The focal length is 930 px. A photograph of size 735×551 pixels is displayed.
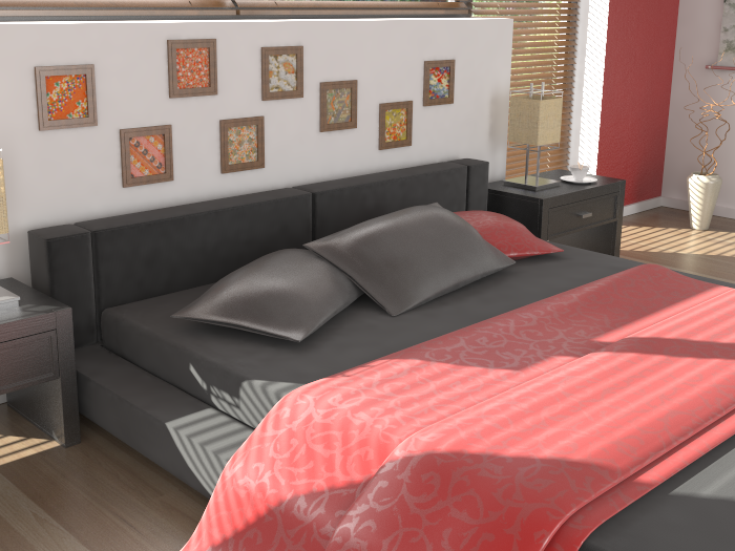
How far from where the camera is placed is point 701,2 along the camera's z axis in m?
5.61

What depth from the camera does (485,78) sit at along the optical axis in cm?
441

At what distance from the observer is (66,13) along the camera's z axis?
3168mm

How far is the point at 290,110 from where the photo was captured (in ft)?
11.9

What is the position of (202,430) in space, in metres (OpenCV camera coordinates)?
(-0.43, 0.41, 2.45)

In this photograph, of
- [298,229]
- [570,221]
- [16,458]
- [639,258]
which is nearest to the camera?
[16,458]

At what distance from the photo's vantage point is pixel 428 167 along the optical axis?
13.3ft

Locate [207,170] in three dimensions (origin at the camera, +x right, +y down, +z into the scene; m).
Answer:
(-0.59, -0.39, 3.41)

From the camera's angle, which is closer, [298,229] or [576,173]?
[298,229]

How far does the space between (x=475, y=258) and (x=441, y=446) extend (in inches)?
53.5

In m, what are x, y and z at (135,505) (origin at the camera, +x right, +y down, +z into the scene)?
(-0.60, 0.60, 2.45)

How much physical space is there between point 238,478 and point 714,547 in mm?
1049

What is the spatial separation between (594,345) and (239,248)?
1337 mm

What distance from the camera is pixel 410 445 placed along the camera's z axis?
205cm

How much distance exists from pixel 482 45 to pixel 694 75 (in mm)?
2041

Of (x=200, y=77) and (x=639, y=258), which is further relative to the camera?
(x=639, y=258)

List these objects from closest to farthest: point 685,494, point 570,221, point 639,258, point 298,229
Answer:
point 685,494 → point 298,229 → point 570,221 → point 639,258

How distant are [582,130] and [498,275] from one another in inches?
92.7

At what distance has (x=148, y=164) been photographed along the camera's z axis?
3228mm

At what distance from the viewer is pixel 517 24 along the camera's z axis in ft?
16.2

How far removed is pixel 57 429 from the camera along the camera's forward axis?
9.05ft

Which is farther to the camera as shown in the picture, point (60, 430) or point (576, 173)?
point (576, 173)

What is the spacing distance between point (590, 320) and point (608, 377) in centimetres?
50
